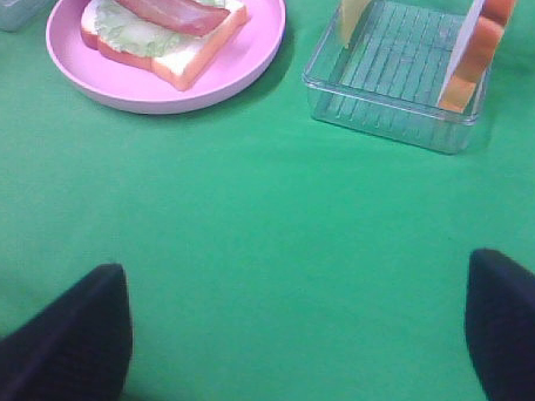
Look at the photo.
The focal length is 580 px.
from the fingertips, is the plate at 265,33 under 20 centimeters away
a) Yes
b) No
b

